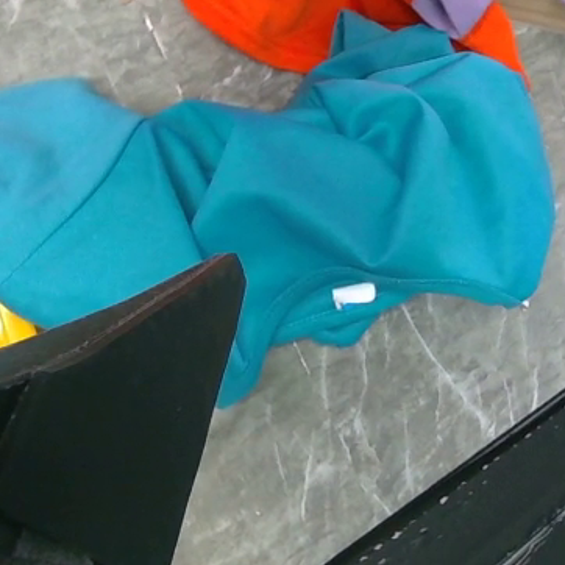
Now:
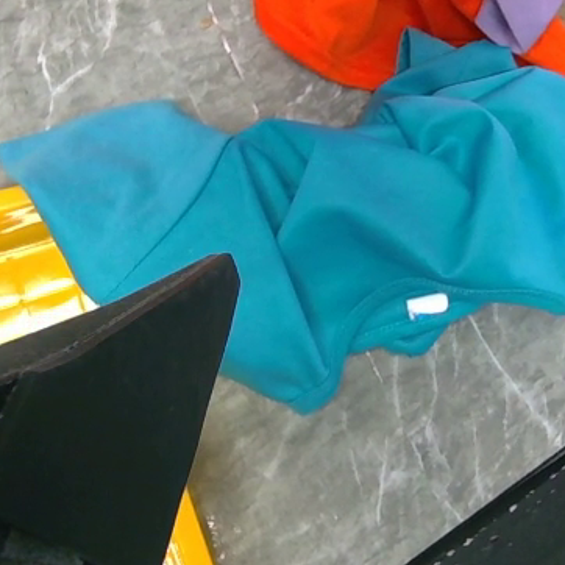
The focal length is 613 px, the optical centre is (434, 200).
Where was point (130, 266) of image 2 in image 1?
[25, 253]
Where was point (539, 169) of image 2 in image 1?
[471, 156]
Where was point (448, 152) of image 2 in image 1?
[378, 137]
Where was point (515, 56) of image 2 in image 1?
[453, 41]
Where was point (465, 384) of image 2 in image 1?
[397, 375]
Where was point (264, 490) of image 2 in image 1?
hidden
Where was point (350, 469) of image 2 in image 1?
[274, 463]
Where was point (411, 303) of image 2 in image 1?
[337, 293]
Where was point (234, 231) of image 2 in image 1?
[144, 217]
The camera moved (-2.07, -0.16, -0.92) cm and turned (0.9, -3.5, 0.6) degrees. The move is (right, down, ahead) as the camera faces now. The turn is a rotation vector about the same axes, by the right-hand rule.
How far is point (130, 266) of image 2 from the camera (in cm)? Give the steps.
Same point in image 1: (25, 253)
Lens distortion: too large to triangulate
Depth by eye ≈ 29.2 cm
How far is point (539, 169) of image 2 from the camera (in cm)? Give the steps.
Same point in image 1: (471, 156)
Lens distortion: small
With the camera's turn undone = (471, 156) rotated by (-0.9, 3.5, -0.6) degrees = (508, 165)
Disparity in x = 508 − 539 = -31 px
Pixels from centre = 508 − 434 = 74 px
Depth = (focal length × move right − pixels from centre × move ahead) ÷ disparity = (613 × (-2.07) − 74 × (-0.92)) ÷ (-31) = (-1268.91 − (-68.08)) ÷ (-31) = -1200.83 ÷ (-31) = 38.7 cm
